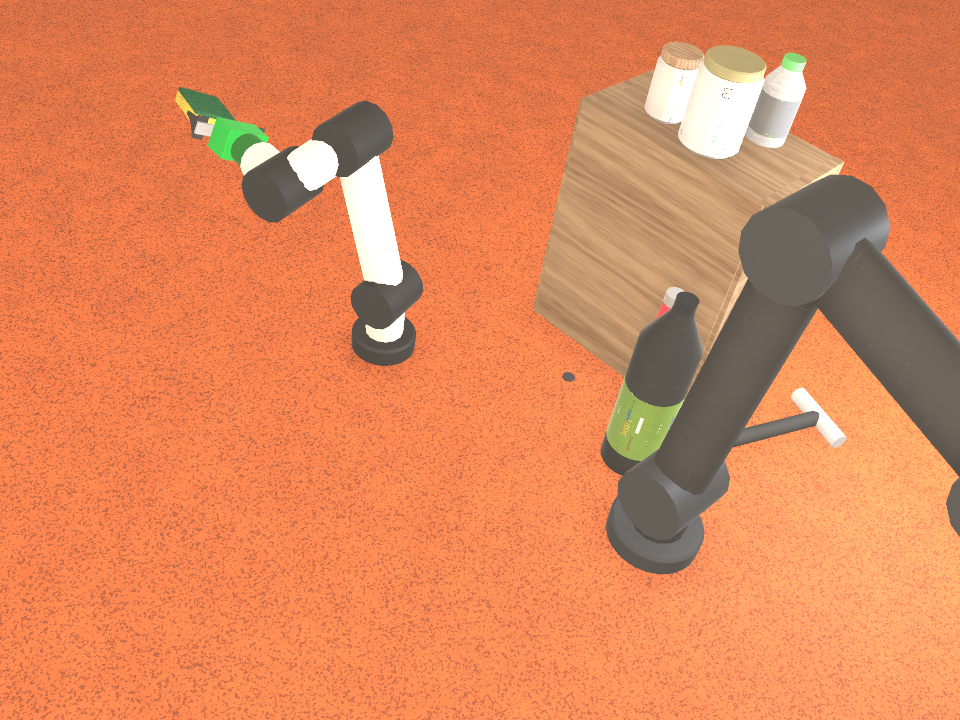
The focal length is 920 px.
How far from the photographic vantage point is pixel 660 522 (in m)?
1.183

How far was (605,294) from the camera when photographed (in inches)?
57.93

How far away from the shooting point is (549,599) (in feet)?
3.935

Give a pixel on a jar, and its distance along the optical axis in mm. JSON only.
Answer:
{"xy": [722, 101], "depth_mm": 1205}

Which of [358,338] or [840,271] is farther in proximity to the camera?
[358,338]

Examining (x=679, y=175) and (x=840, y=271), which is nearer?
(x=840, y=271)

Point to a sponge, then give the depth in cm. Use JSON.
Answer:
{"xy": [202, 105], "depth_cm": 139.5}

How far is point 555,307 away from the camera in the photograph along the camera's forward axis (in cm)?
157.1

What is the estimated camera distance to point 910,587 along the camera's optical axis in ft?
4.236

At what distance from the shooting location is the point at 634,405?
127.8 centimetres

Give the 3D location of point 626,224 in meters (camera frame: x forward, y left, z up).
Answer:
(1.377, -0.218, 0.202)

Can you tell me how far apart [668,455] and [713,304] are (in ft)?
0.926

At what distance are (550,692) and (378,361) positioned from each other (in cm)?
58.1

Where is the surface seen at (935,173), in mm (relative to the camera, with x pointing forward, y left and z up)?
(2170, -1070, 438)

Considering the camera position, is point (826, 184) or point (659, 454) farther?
point (659, 454)

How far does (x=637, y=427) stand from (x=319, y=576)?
477mm

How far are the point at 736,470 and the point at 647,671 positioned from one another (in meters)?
0.387

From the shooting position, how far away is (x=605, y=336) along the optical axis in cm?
151.3

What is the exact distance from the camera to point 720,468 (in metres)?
1.201
